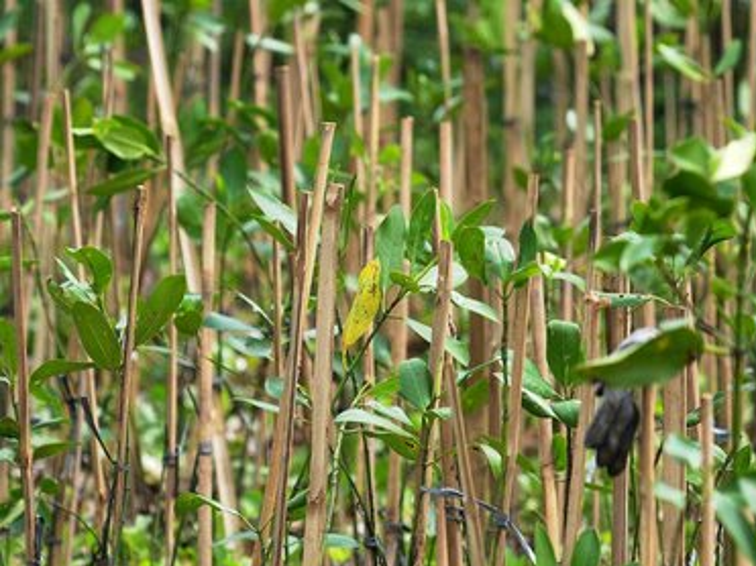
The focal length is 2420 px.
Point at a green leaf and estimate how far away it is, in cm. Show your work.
Position in the image: (649, 359)
Endpoints: (587, 377), (702, 338)
Apparent size = √((702 - 587)² + (377 - 338)²) = 121 px
Physical size ≈ 9.9 cm
Distance = focal length · physical size / apparent size = 2420 · 9.9 / 121 = 198.0 cm
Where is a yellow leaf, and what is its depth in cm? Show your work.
Position in the image: (363, 306)
Endpoints: (345, 353), (378, 259)
Apparent size = √((378 - 345)² + (353 - 259)²) = 100 px
Physical size ≈ 9.8 cm
Distance = focal length · physical size / apparent size = 2420 · 9.8 / 100 = 237.2 cm
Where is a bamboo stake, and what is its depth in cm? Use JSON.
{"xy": [121, 467], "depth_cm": 255.9}
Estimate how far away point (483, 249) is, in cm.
244.2
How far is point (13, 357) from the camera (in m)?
2.571
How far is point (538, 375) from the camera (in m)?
2.472
